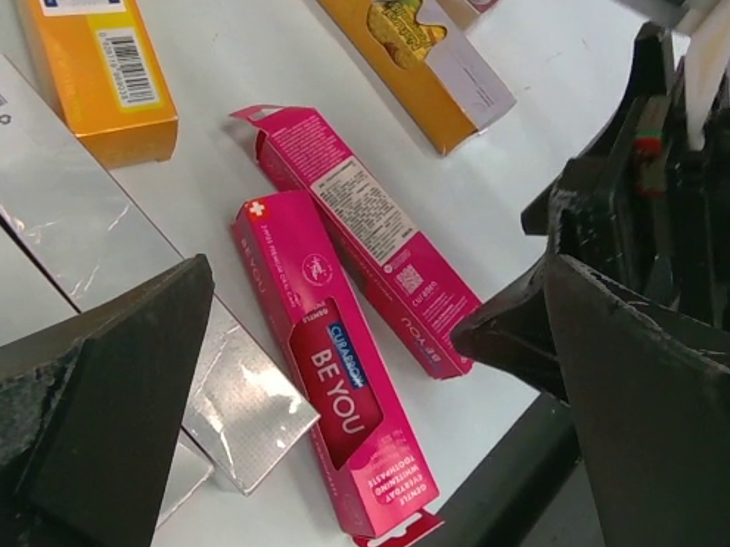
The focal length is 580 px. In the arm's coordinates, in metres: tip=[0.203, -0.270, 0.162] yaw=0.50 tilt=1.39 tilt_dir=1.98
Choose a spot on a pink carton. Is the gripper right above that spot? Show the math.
Pink carton: at (404, 277)
Spot straight below the gripper: (272, 352)
Offset right in the image: about 0.072 m
Offset up in the image: about 0.050 m
Image right, in the arm's axes = (cos(yaw), sin(yaw)) = (cos(0.50), sin(0.50)) = (0.878, 0.479)
Image up, in the arm's axes = (-sin(yaw), cos(yaw)) = (-0.479, 0.878)
Move = offset right * image right + offset up * image up = 0.072 * (0.878, 0.479) + 0.050 * (-0.479, 0.878) = (0.039, 0.078) m
Goal = tip + move = (0.203, -0.270) + (0.039, 0.078) = (0.242, -0.192) m
Length of the move = sqrt(0.039^2 + 0.078^2) = 0.087 m
Lined up (within 0.02 m)? 0.087 >= 0.02, so no
